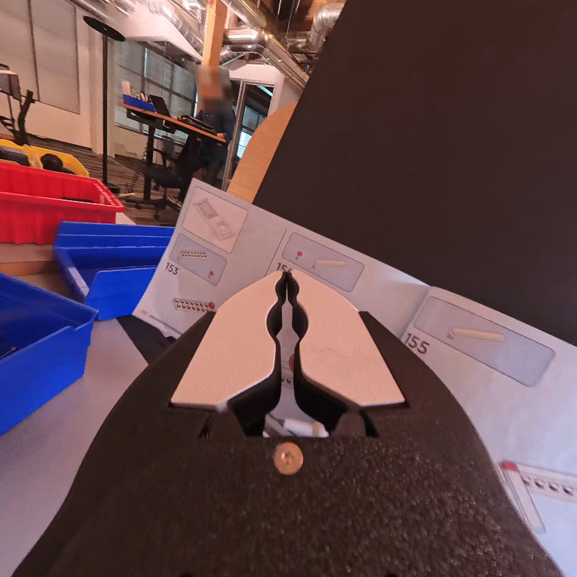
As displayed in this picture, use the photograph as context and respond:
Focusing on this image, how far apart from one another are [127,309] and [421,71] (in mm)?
497

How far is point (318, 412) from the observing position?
72 millimetres

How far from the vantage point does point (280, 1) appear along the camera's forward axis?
125.68 inches

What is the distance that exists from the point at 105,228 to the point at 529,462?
679 mm

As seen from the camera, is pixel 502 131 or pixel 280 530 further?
pixel 502 131

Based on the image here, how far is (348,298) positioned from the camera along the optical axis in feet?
0.486

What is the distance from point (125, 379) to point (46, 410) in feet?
0.261

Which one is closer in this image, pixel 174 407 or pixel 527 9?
pixel 174 407

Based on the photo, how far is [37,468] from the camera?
0.230 m

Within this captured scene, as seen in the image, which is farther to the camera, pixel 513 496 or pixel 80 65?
pixel 80 65

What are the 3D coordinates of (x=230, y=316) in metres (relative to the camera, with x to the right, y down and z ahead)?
(-0.023, 0.011, 0.094)

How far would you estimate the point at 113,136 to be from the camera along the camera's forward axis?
497.7cm

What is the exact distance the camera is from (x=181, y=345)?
81 mm

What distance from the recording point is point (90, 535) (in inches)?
1.57

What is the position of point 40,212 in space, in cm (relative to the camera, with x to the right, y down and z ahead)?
(-49.2, -15.0, 47.9)

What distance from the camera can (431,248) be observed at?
13.5 cm

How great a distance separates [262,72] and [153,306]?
17.572 feet
